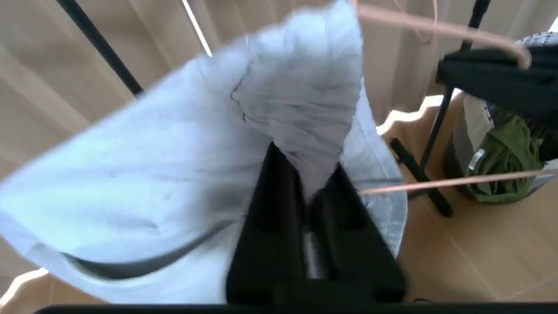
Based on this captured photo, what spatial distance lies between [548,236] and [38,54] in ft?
5.203

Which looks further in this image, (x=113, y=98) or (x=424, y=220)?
(x=424, y=220)

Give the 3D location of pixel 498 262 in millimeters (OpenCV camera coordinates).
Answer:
(769, 366, 963)

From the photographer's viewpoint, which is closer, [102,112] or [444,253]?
[102,112]

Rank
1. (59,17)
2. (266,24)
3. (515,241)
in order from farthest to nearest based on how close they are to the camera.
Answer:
1. (515,241)
2. (266,24)
3. (59,17)

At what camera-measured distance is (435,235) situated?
41.23 inches

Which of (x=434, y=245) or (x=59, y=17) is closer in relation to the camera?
(x=59, y=17)

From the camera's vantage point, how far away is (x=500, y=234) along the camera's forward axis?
100.5 centimetres

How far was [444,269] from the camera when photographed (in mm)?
982

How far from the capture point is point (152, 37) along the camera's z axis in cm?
68.7

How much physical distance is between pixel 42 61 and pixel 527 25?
64.64 inches

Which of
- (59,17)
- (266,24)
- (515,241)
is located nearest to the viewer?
(59,17)

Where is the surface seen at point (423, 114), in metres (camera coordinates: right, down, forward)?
(0.691, -0.192, 1.315)

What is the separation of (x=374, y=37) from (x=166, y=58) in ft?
2.086

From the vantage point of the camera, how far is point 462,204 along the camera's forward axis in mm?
1084

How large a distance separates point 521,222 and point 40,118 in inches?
61.39

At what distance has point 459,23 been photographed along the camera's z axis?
980 millimetres

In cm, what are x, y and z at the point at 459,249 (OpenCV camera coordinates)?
(66.4, 33.4, 100.6)

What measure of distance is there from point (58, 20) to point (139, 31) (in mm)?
152

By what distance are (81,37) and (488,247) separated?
1.369 m

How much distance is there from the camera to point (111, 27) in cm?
62.4

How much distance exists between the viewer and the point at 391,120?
4.246ft

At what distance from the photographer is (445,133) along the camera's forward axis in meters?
1.231
